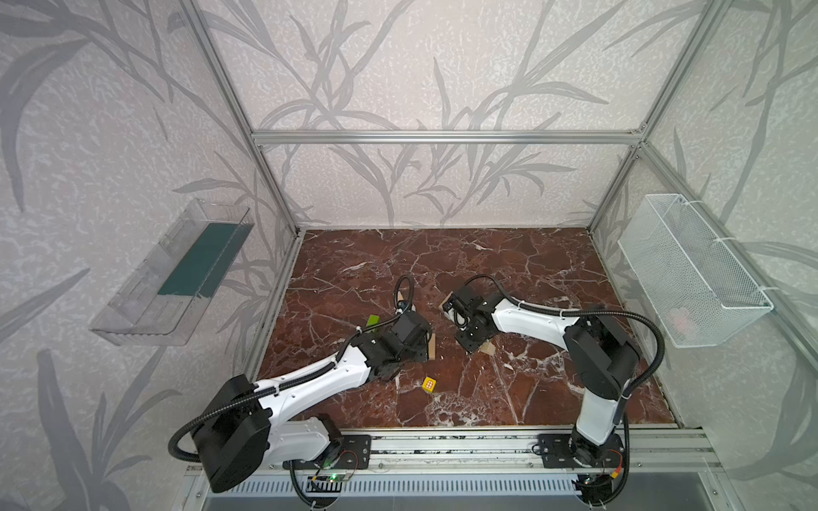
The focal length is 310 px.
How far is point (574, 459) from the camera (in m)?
0.732
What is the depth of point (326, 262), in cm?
113.5
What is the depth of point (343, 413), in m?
0.815
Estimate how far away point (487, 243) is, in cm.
120.1
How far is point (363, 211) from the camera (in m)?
1.224
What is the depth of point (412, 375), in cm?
87.3
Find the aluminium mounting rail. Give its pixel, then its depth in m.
(385, 453), 0.764 m
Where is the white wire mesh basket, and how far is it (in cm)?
(698, 289), 64.6 cm
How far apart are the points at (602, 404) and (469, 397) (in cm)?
36.7
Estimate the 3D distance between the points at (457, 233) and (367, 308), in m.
0.458
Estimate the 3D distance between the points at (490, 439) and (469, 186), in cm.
79.8
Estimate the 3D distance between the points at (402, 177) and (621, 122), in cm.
71.0
